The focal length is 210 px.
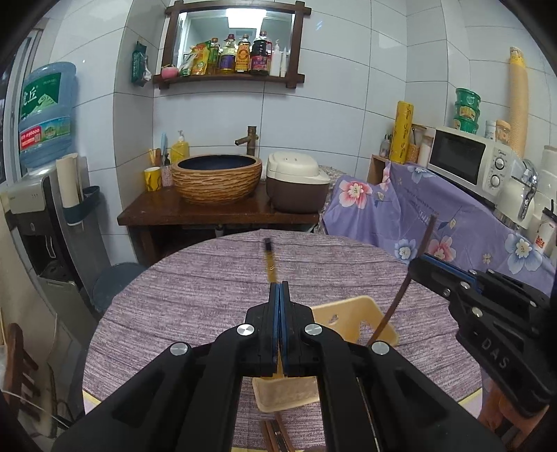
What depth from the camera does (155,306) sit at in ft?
1.152

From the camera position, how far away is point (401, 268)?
0.504 meters

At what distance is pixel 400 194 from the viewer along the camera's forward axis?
954mm

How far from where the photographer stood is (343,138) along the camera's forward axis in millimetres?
1117

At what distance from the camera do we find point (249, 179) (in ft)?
2.555

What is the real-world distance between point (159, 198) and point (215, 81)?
0.648 meters

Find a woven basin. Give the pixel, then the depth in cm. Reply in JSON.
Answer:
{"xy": [218, 178], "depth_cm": 69.8}

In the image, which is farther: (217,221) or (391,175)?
(391,175)

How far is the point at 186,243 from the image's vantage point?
97.4 cm

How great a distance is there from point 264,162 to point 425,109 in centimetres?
101.4

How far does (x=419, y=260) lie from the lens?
128 millimetres

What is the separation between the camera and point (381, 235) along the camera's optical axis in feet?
2.626

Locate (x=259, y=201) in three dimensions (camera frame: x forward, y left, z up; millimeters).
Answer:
(842, 77, 129)

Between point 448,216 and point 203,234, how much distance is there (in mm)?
1131

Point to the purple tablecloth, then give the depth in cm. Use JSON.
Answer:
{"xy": [195, 305], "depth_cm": 37.2}

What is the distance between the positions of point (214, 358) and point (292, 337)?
31 mm

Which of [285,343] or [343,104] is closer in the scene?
[285,343]

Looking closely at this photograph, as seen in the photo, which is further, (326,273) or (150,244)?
(150,244)

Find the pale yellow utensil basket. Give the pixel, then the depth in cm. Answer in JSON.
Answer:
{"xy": [351, 309], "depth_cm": 21.9}

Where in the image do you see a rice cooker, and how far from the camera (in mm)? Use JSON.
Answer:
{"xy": [295, 186], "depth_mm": 697}

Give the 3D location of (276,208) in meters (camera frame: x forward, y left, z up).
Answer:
(0.781, 0.010, 0.093)
